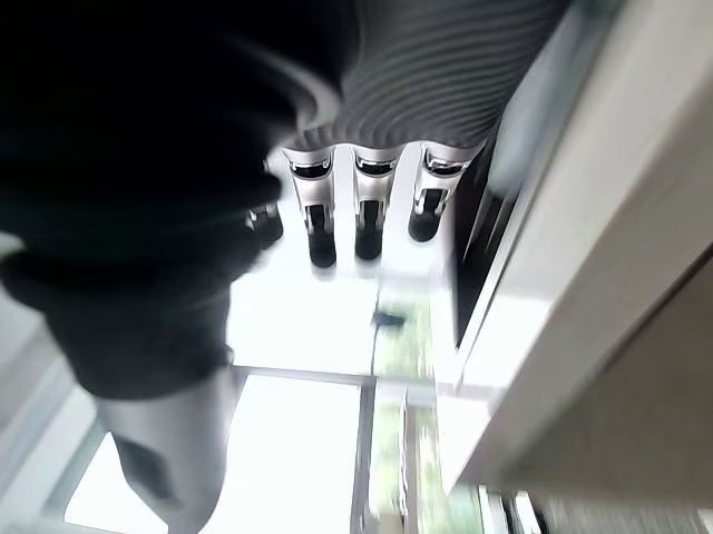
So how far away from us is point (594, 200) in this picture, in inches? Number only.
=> 5.2
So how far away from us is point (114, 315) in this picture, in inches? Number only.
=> 2.7
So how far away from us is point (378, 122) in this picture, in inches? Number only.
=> 3.8
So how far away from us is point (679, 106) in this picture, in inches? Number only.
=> 3.8
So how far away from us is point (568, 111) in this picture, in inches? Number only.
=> 5.4
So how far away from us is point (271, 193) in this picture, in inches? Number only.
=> 2.9
